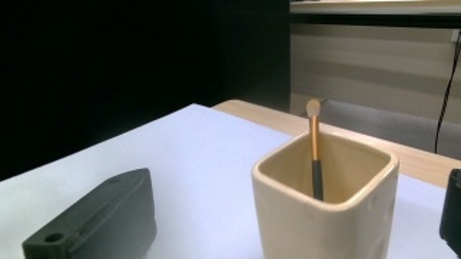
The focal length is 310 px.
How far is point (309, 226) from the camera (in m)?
0.188
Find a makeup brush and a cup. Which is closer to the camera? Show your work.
Makeup brush: at (314, 106), depth ≈ 24.9 cm
Cup: at (324, 238), depth ≈ 18.5 cm
Compare the depths: 18.5 < 24.9
Closer to the camera: cup
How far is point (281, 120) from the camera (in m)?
0.590
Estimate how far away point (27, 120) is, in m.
0.790
